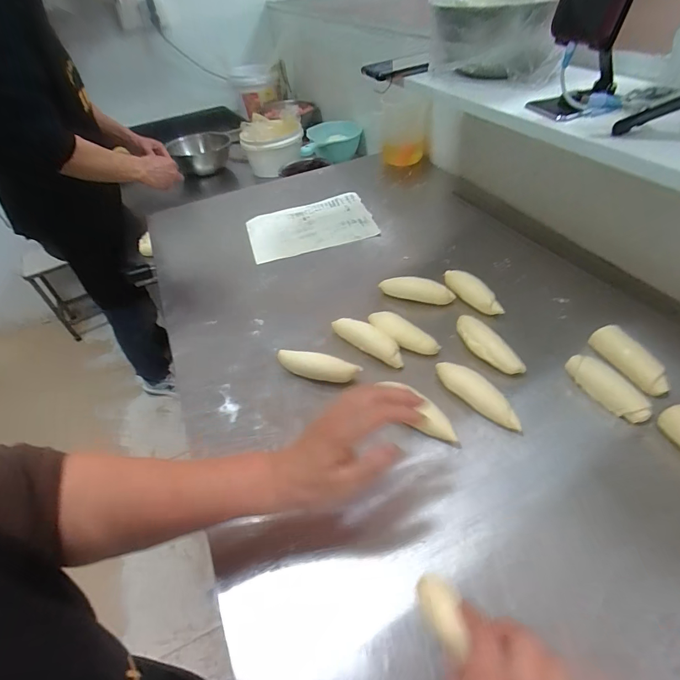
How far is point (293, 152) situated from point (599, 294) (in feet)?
3.105

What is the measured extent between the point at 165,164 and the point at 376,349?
0.872 metres

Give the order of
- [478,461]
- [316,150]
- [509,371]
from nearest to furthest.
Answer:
1. [478,461]
2. [509,371]
3. [316,150]

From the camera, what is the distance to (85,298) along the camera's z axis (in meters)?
2.046

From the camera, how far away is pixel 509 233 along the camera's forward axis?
0.689 meters

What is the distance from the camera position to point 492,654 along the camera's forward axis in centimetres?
25.1

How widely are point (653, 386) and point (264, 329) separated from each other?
508 millimetres

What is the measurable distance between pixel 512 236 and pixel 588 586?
0.532 metres

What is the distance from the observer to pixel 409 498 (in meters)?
0.403

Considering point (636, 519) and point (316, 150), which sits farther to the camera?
point (316, 150)

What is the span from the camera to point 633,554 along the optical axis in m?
0.349

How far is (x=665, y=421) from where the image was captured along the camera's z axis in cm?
41.6

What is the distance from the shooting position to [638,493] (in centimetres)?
38.6

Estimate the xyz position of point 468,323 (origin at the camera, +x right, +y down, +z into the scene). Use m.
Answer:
(0.177, -0.022, 0.536)

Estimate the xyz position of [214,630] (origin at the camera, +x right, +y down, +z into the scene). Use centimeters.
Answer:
(-34.0, 78.6, 105.3)

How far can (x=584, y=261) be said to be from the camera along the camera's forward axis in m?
0.608

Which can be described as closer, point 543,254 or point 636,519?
point 636,519

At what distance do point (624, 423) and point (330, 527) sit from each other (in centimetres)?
34.9

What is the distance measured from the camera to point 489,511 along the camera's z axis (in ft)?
1.266

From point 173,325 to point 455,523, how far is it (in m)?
0.500

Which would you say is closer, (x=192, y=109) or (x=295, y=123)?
(x=295, y=123)

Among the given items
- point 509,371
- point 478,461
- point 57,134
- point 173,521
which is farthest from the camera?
point 57,134

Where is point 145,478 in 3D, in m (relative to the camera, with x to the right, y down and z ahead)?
(-0.155, 0.111, 0.312)
